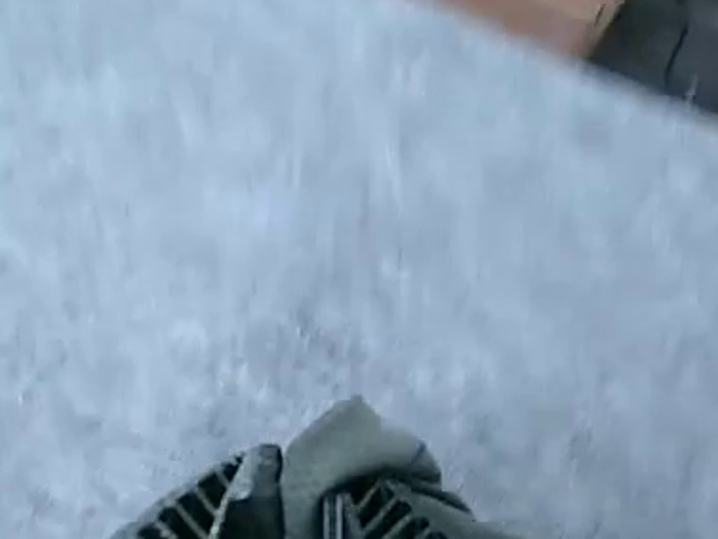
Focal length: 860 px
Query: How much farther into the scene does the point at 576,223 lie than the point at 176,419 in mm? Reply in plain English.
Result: The gap is 35 mm.
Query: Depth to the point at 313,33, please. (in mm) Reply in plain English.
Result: Roughly 245 mm from the viewpoint.
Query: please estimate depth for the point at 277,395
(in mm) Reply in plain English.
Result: Around 200 mm.
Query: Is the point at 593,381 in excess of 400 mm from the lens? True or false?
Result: false
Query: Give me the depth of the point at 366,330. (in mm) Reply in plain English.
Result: I'd say 210 mm.
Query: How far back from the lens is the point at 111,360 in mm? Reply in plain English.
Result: Approximately 198 mm.
